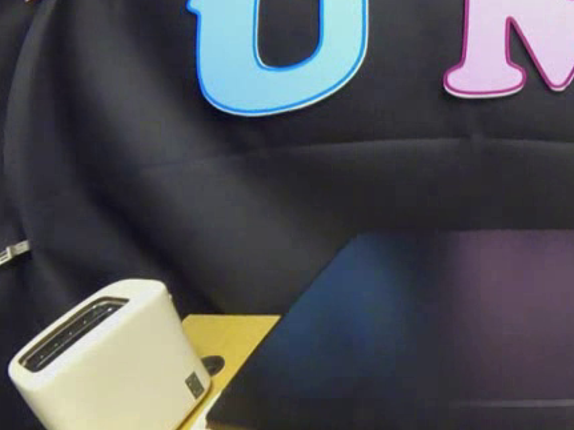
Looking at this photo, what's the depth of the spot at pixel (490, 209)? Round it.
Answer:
about 61 cm
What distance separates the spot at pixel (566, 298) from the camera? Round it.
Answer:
about 19 cm
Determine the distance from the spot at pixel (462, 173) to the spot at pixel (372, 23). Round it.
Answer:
about 31 cm
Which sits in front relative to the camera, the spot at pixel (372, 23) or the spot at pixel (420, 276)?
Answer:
the spot at pixel (420, 276)
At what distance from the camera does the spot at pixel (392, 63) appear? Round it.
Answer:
about 61 cm
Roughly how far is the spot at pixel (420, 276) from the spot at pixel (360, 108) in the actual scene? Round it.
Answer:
about 44 cm
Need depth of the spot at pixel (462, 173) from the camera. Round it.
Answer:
about 61 cm
